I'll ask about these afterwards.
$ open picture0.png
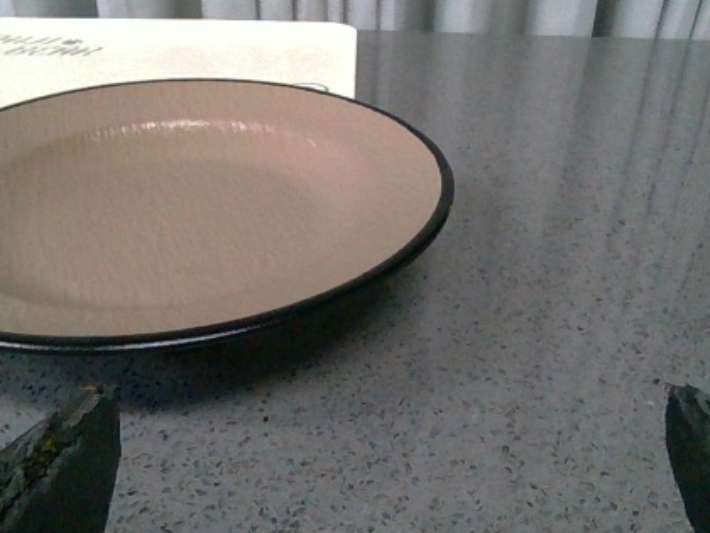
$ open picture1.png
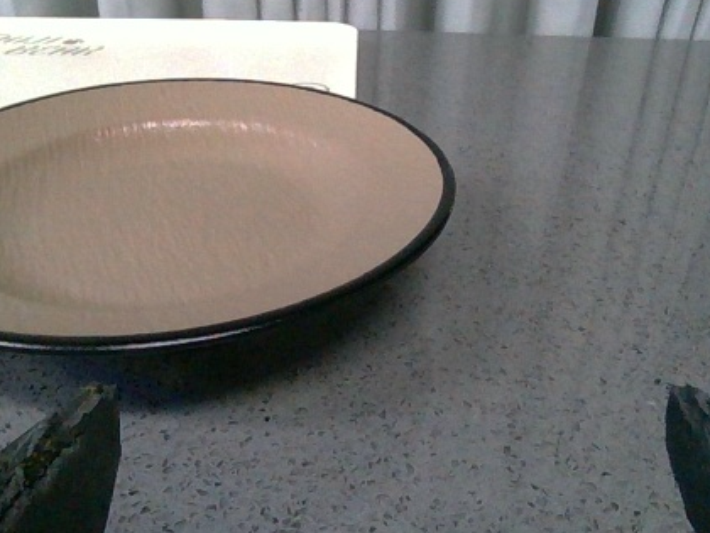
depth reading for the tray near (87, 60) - 56.3 centimeters.
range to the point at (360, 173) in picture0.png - 29.2 centimeters.
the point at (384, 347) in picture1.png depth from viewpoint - 24.7 centimeters.
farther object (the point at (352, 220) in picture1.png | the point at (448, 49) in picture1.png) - The point at (448, 49) in picture1.png.
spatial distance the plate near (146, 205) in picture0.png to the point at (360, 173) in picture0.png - 9.8 centimeters.
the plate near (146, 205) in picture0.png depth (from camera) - 30.0 centimeters.
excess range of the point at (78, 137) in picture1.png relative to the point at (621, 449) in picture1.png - 11.0 centimeters.
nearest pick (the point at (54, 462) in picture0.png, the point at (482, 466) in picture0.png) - The point at (54, 462) in picture0.png.
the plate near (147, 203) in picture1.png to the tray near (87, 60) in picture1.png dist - 33.1 centimeters.
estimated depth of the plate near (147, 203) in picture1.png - 30.1 centimeters.
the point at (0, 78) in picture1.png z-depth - 51.7 centimeters.
